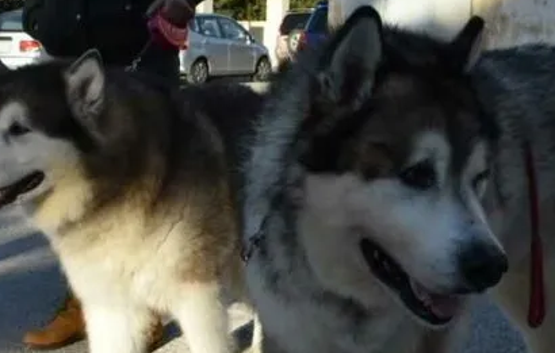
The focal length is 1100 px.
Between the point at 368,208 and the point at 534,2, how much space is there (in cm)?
943

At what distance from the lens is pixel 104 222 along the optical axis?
398cm

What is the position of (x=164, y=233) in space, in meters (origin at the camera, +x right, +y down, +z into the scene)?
(-0.41, 0.21, 4.04)

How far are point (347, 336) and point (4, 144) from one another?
1.79 metres

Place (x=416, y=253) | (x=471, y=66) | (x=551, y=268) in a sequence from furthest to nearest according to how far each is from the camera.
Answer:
1. (x=551, y=268)
2. (x=471, y=66)
3. (x=416, y=253)

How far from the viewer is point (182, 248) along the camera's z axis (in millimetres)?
4028

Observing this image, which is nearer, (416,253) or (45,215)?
(416,253)

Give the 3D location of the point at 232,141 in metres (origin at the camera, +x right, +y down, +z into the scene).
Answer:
(-0.18, -0.14, 4.39)

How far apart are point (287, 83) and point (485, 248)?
0.79 metres

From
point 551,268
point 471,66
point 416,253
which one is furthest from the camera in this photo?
point 551,268

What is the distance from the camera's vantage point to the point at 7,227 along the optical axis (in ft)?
26.1

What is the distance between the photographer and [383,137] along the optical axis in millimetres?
2618

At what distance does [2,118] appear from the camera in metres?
4.09

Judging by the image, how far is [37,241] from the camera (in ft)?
24.3

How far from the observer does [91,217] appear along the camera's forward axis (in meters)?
3.99

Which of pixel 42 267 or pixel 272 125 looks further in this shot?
pixel 42 267

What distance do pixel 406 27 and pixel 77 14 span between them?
7.04 feet

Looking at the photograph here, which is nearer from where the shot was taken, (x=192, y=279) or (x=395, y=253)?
(x=395, y=253)

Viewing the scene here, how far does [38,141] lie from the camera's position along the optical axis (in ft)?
13.2

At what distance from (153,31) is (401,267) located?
251 cm

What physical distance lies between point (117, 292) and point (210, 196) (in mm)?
523

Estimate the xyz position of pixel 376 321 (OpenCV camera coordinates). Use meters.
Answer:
(0.25, 0.37, 2.78)

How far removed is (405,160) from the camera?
102 inches
